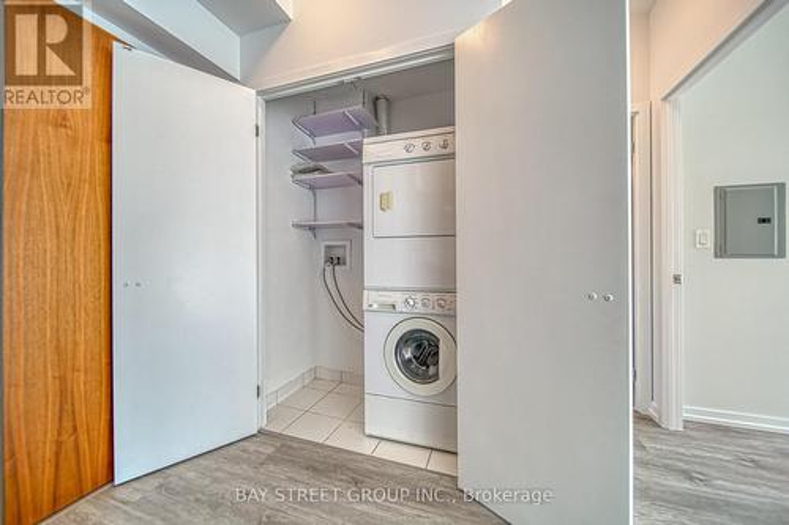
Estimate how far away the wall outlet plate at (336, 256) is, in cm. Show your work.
Edge pixels: (322, 254), (350, 254)
True size ≈ 26.8 cm
Size in the image = 350 - 322 = 28 px
Focal length ≈ 280 px
Distance = focal length × true size / size in the image = 280 × 26.8 / 28 = 268.0 cm
